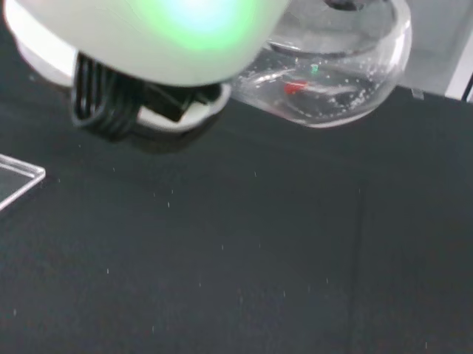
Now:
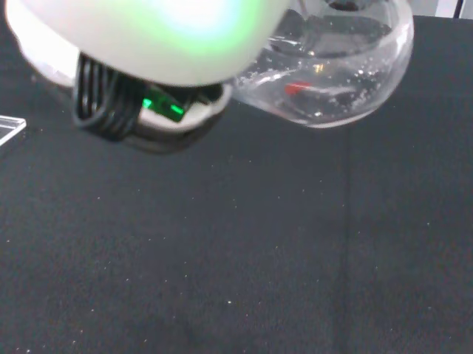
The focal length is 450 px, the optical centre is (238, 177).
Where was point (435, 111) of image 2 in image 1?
[446, 214]
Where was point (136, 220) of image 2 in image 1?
[143, 304]
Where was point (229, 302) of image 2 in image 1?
out of view
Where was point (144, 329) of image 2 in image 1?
out of view
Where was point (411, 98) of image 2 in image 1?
[424, 194]
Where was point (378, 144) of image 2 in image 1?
[387, 246]
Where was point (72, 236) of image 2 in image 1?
[78, 315]
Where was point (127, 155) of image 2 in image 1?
[141, 223]
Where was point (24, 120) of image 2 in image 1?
[43, 170]
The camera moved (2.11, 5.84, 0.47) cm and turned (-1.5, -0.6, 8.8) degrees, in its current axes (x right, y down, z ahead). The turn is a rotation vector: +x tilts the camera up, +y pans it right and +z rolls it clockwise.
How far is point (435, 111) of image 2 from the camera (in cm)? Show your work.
Match in image 1: (446, 214)
Lens distortion: small
Corrected for the turn = (446, 214) rotated by (1.5, 0.6, -8.8) degrees = (454, 170)
Shift in y = 170 - 111 = 59 px
Pixels from centre = 170 - 177 = -7 px
Depth = (focal length × move down - pixels from centre × move ahead) / shift = (450 × 5.84 - (-7) × 0.47) / 59 = (2628 - (-3.29)) / 59 = 2631.29 / 59 = 44.6 cm
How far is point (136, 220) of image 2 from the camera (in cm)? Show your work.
Match in image 1: (143, 304)
Lens distortion: small
Corrected for the turn = (143, 304) rotated by (1.5, 0.6, -8.8) degrees = (168, 304)
Shift in y = 304 - 220 = 84 px
Pixels from centre = 304 - 177 = 127 px
Depth = (focal length × move down - pixels from centre × move ahead) / shift = (450 × 5.84 - 127 × 0.47) / 84 = (2628 - 59.69) / 84 = 2568.31 / 84 = 30.6 cm
